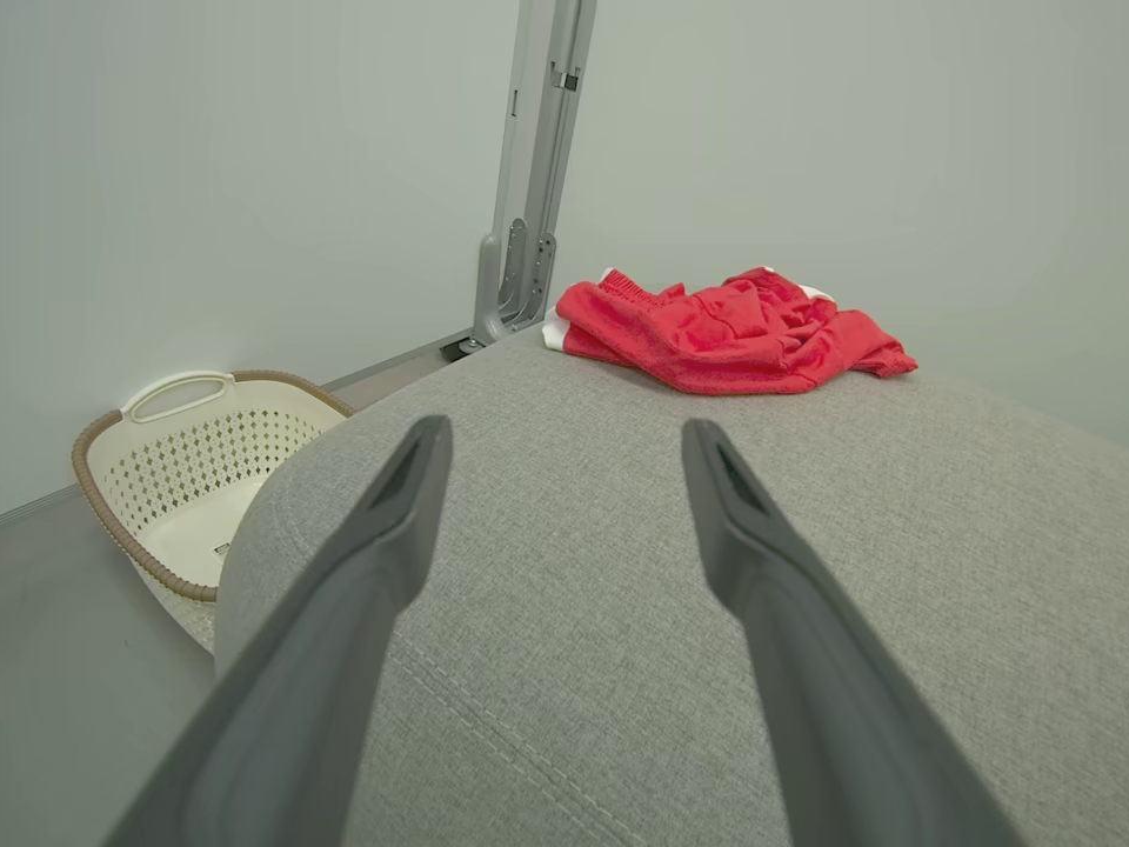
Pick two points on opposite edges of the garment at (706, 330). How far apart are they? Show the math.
Physical span ≈ 27.1 cm
Edges: (545, 330), (881, 330)
Span in the image = 881 − 545 = 336 px
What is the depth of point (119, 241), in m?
0.530
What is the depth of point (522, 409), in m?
0.345
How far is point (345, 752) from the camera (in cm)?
6.6
